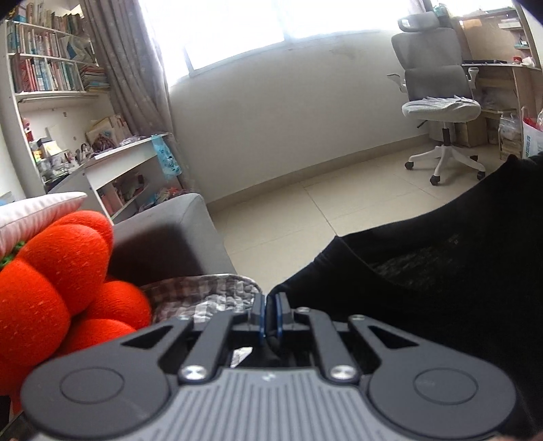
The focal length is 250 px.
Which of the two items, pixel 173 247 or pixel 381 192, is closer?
pixel 173 247

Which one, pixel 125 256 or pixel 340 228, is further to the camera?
pixel 340 228

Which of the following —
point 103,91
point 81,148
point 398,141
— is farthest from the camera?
point 398,141

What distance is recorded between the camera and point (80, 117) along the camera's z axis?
129.4cm

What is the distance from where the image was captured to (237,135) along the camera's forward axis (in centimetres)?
186.5

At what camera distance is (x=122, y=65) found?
4.293 feet

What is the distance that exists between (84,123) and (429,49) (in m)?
2.543

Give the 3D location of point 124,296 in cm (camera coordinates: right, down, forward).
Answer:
(-23.9, 9.6, 36.6)

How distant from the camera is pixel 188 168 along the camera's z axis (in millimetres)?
1879

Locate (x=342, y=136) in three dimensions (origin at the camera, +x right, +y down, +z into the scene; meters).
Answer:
(0.616, -0.847, 1.928)

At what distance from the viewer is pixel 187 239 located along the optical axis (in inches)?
17.76

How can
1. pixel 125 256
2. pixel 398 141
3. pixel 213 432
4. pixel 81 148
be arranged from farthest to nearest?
1. pixel 398 141
2. pixel 81 148
3. pixel 125 256
4. pixel 213 432

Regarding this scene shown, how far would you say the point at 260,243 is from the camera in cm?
145.9

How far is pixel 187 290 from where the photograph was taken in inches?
18.45

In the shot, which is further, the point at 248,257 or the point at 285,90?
the point at 285,90

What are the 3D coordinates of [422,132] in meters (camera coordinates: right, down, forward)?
(1.443, -1.001, 1.908)

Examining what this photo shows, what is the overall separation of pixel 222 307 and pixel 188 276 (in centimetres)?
9.0

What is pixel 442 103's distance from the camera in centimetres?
105.0

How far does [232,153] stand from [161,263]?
5.383 ft

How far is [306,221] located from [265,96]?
106.4 cm

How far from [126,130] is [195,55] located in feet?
2.624

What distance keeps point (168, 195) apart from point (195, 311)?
1.499 metres

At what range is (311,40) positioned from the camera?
154.6 centimetres
